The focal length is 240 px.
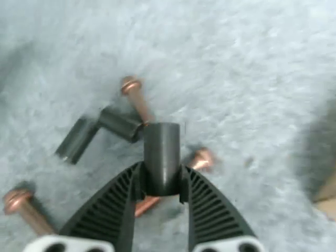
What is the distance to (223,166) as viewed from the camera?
182mm

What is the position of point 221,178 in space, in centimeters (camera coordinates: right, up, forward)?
(3.6, -3.9, 17.8)

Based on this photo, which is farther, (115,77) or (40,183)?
(115,77)

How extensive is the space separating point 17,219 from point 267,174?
0.606ft

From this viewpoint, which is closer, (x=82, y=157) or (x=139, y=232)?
(x=139, y=232)

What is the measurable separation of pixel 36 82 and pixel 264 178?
21.5cm

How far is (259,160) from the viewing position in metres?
0.18

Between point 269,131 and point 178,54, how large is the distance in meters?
0.11

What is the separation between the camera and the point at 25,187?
0.18 metres

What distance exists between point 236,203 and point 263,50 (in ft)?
0.49

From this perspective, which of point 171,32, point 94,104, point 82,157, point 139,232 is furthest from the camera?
point 171,32

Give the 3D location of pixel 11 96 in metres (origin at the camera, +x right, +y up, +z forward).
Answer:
(-0.147, 0.027, 0.215)

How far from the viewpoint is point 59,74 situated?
0.22 metres

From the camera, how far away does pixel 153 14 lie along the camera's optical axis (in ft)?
0.84

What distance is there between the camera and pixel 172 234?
16.2 centimetres

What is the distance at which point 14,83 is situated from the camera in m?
0.22

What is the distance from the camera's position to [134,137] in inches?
7.27

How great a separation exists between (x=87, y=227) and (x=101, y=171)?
0.11m

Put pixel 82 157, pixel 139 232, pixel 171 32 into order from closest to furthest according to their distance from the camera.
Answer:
pixel 139 232 → pixel 82 157 → pixel 171 32

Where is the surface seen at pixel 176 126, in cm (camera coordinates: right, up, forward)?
(0.1, 0.0, 13.3)

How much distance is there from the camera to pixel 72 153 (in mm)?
176

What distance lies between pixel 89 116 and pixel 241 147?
0.13m
